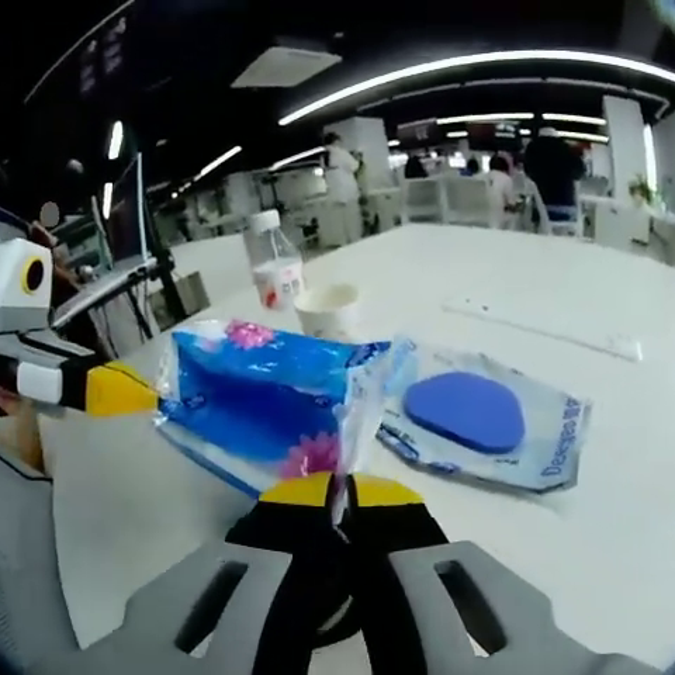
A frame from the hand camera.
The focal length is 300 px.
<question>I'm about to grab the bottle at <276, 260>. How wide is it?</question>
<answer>0.06 m</answer>
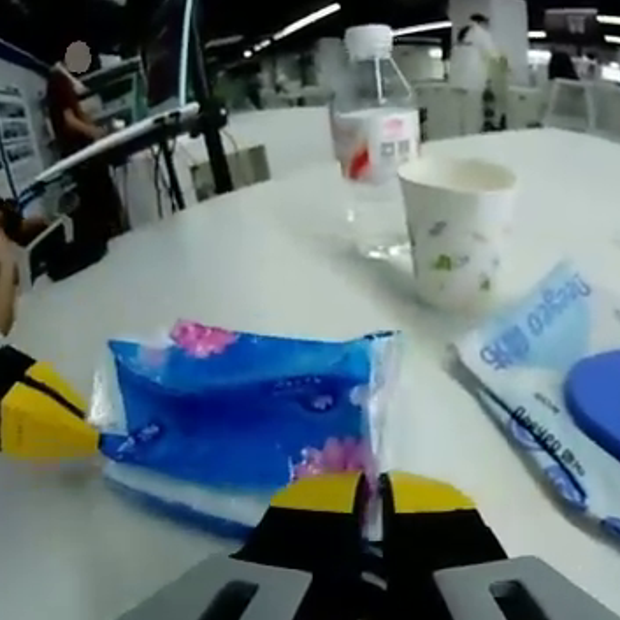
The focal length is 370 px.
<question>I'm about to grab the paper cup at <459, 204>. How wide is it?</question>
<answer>0.06 m</answer>
